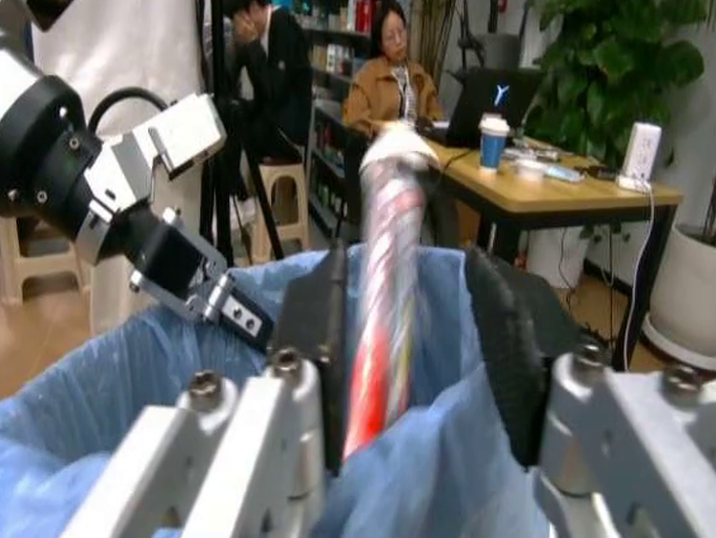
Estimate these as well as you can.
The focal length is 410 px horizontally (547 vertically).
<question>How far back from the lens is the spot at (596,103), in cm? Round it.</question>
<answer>The depth is 210 cm.</answer>
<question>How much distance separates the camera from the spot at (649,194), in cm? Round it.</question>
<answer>Estimated at 133 cm.</answer>
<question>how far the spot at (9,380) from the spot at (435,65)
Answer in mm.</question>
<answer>About 3187 mm.</answer>
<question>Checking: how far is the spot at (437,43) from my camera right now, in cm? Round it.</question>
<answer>341 cm.</answer>
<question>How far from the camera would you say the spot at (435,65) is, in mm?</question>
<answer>Somewhere near 3468 mm.</answer>
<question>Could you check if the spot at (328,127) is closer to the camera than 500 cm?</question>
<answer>yes</answer>
